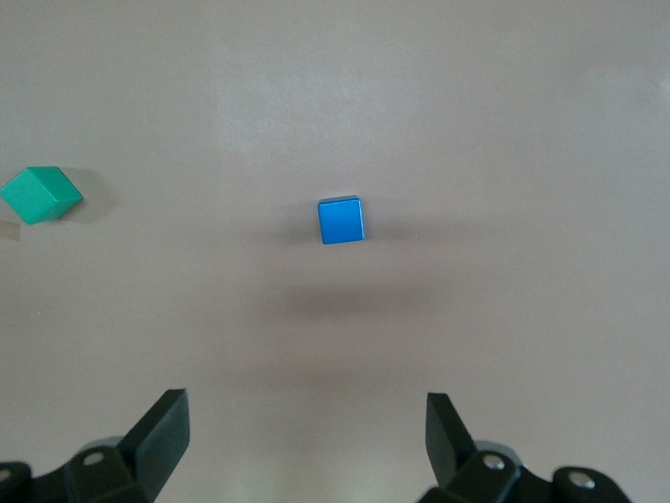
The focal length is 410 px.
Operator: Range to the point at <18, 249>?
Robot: 0.525 meters.
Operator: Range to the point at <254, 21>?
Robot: 0.466 meters.
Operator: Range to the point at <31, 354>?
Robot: 0.560 meters.
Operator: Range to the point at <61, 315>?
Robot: 0.547 meters.
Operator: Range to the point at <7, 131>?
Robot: 0.490 meters.
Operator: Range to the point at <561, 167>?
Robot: 0.510 meters.
